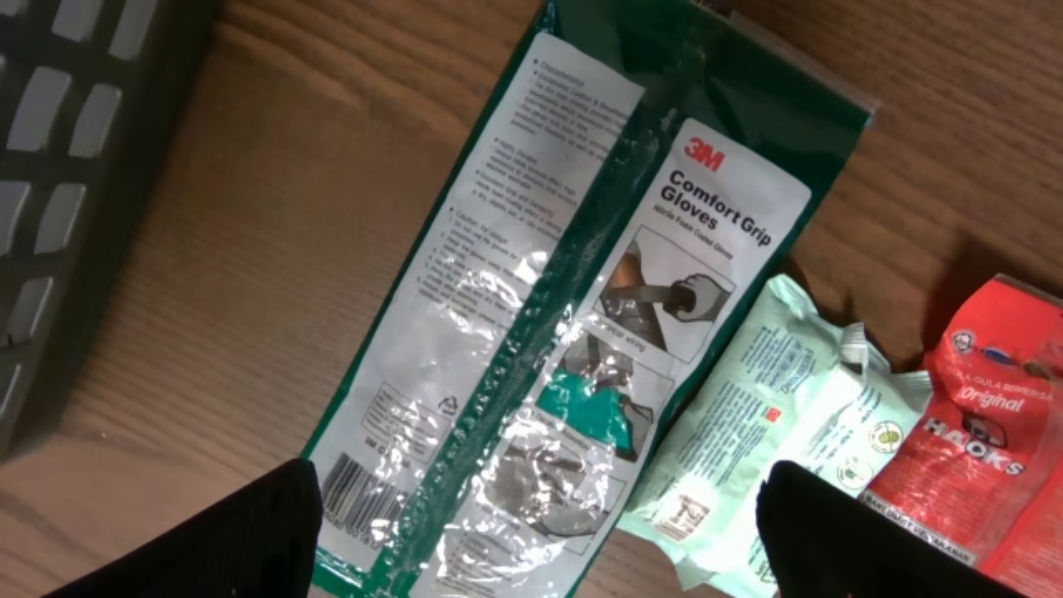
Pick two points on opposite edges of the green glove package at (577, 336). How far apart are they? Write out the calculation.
Actual span ~ 12.8 cm
Edge pixels: (419, 238), (680, 401)
Apparent span = sqrt((680 - 419)**2 + (401 - 238)**2) = 308 px
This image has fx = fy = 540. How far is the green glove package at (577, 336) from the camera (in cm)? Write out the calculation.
Depth = focal length * actual span / apparent span = 540 * 12.8 / 308 = 22.4 cm
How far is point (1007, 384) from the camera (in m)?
0.21
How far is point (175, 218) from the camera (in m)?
0.24
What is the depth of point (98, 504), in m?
0.26
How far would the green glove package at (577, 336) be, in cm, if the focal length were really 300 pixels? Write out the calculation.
Depth = focal length * actual span / apparent span = 300 * 12.8 / 308 = 12.5 cm
